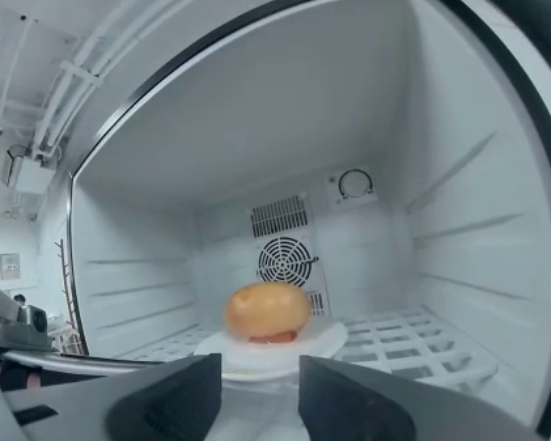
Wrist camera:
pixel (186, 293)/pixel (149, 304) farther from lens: Pixel (186, 293)
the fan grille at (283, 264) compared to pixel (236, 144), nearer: Pixel (236, 144)
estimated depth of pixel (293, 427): 196 mm
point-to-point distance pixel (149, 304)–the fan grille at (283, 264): 203 mm
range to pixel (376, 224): 253 mm
